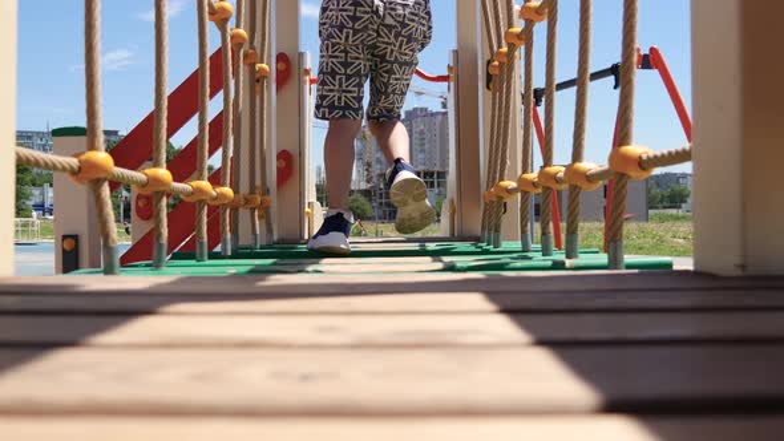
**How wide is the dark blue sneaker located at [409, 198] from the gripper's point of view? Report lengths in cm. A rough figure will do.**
7cm wide.

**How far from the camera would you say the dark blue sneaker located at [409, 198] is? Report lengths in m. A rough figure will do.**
Estimated at 2.20m.

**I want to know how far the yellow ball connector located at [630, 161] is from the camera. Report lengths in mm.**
The yellow ball connector located at [630, 161] sits about 1563mm away.

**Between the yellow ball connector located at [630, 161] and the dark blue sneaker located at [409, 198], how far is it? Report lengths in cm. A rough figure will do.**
I'd say 72cm.

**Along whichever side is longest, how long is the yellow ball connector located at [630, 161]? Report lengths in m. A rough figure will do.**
About 0.07m, I think.

